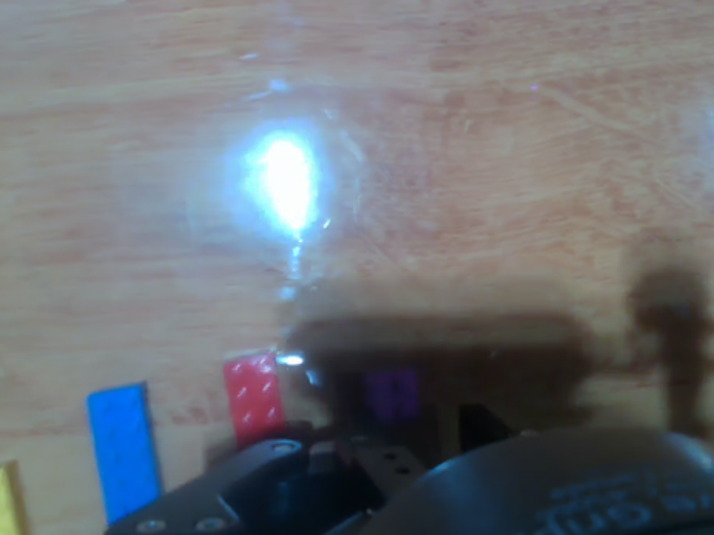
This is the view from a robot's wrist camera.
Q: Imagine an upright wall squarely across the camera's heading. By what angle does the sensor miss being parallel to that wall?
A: 85°
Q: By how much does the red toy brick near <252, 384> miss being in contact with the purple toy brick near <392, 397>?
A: 27 millimetres
